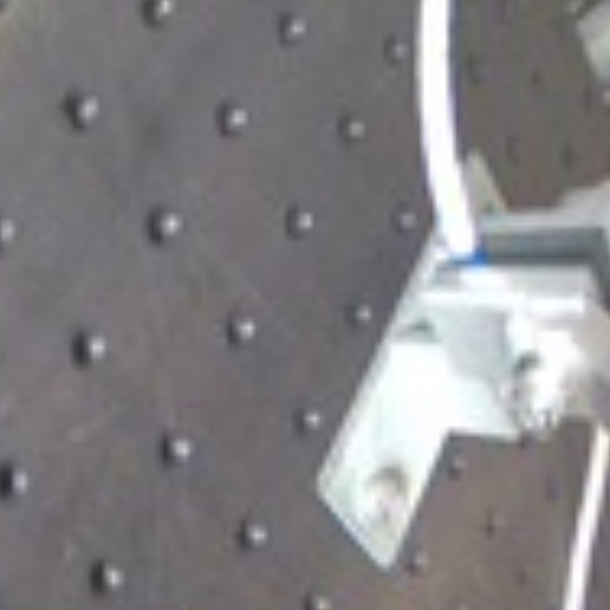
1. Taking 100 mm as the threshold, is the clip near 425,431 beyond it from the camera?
Yep.
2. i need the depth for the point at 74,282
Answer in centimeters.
About 12.5 cm.
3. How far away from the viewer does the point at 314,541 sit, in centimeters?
About 15.9 cm.
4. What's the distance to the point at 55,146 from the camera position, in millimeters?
About 122 mm.
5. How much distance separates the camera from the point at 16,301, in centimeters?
About 11.8 cm.
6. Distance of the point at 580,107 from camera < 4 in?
Nope.
